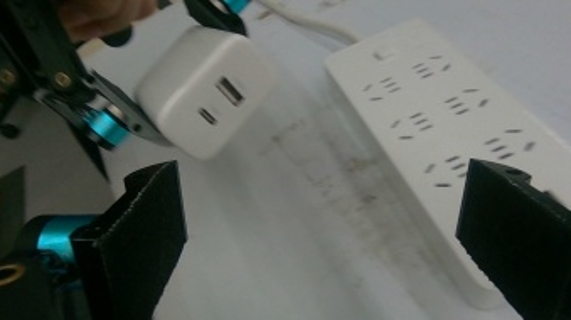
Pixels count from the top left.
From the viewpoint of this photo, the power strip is 23.0 centimeters away.
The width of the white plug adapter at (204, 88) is 4.6 centimeters.
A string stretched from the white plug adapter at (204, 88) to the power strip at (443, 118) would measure 16.1 centimeters.
